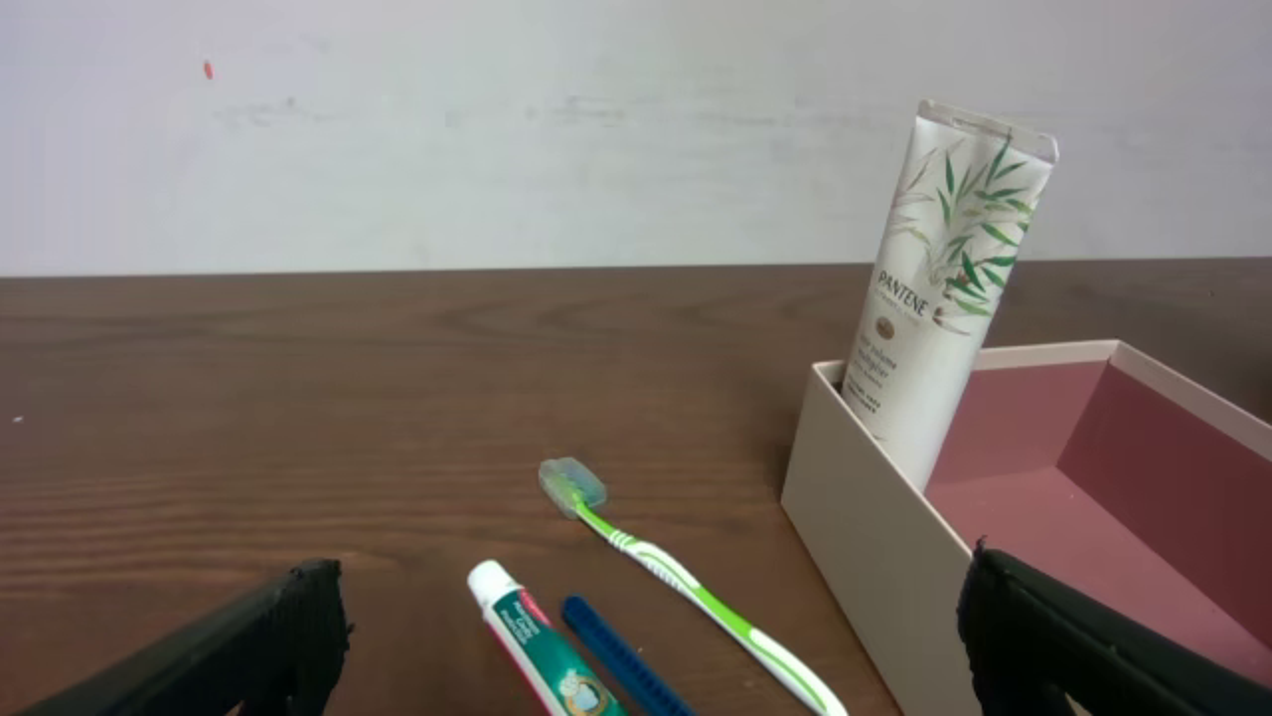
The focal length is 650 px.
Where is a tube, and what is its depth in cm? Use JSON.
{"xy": [978, 166], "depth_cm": 22.8}
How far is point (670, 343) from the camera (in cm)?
50.9
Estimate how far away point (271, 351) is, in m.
0.467
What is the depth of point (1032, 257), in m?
0.714
